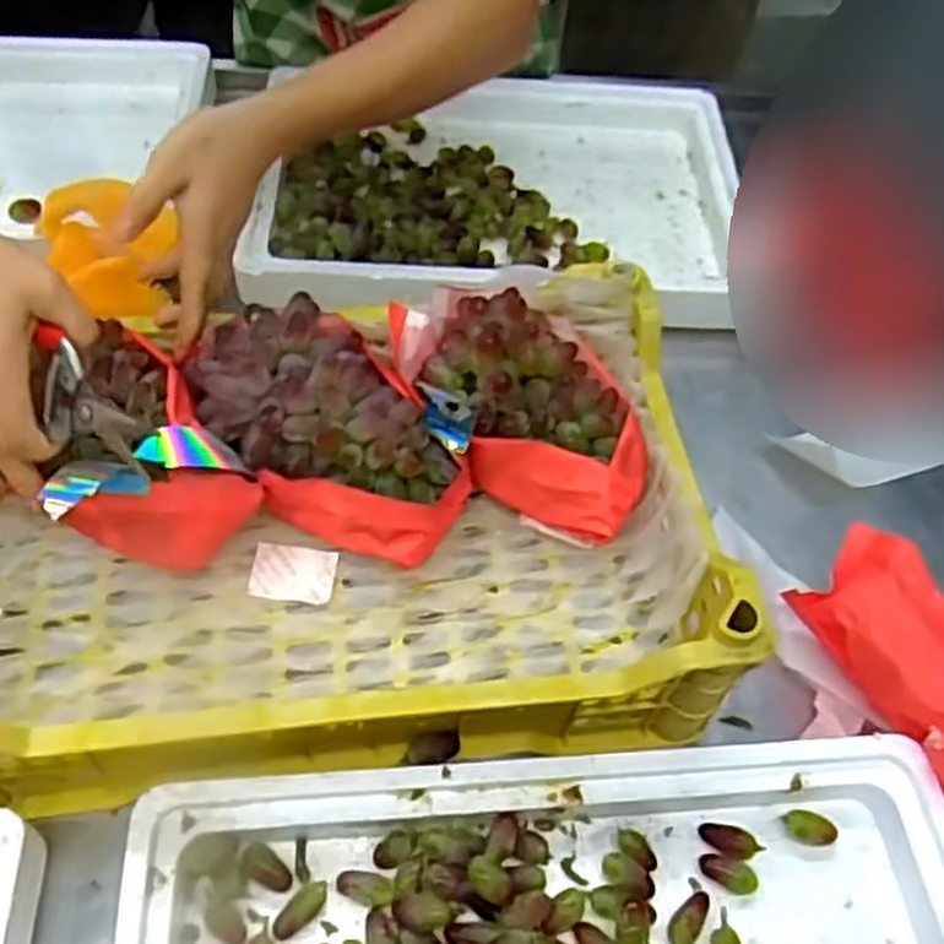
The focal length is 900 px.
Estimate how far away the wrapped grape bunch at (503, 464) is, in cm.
59.6
